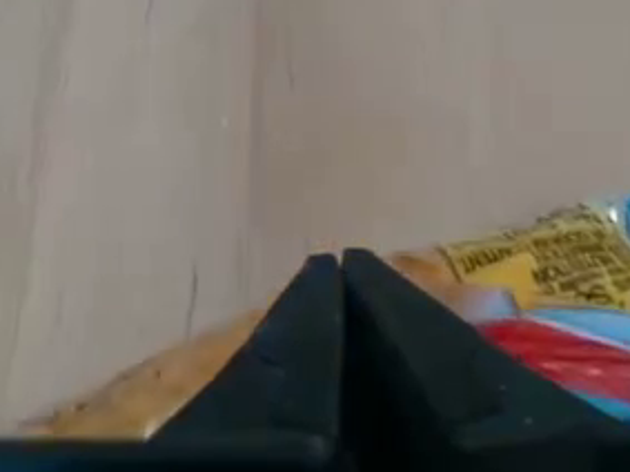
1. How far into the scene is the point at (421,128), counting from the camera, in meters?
Its depth is about 0.162 m.
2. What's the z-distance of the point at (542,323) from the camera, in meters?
Somewhere near 0.104 m.
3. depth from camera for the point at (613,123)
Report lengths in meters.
Maybe 0.164 m.
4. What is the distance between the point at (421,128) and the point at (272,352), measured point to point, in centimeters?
About 9.9 cm apart.
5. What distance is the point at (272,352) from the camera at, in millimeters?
Roughly 74 mm.
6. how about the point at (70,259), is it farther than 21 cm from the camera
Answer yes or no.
No.
